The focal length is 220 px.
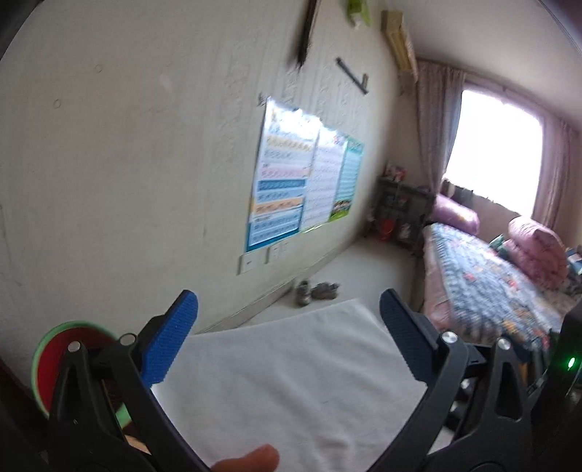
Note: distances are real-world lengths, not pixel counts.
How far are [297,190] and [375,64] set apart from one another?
1351 millimetres

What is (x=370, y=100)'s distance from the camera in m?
1.445

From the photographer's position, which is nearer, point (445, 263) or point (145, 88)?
point (145, 88)

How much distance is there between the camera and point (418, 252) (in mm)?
2282

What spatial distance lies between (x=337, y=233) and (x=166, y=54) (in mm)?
1629

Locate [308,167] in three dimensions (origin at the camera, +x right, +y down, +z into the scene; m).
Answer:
(0.086, -0.331, 1.042)

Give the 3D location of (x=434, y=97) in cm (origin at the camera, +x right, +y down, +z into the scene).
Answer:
(182.4, -173.8, 198.3)

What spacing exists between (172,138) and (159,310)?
20.23 inches

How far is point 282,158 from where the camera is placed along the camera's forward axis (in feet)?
2.786

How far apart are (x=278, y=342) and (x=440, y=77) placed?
3317mm

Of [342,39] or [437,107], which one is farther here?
[437,107]

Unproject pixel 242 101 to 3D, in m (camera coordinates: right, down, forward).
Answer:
(-0.147, -0.408, 0.580)

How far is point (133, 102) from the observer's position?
329 millimetres

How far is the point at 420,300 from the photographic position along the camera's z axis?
3.940ft

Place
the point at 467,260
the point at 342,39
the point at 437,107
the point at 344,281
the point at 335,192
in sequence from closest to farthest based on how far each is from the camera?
the point at 342,39
the point at 467,260
the point at 335,192
the point at 344,281
the point at 437,107

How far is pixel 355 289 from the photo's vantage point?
1.498 metres

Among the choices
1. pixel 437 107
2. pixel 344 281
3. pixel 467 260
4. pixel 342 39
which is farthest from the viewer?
pixel 437 107

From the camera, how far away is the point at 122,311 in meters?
0.477

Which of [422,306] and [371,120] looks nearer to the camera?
[422,306]

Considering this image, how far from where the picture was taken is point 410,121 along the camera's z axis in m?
2.278

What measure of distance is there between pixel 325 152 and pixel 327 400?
1.110 meters

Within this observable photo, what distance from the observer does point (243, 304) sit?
99.8 centimetres

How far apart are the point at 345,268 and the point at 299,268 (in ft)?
1.833
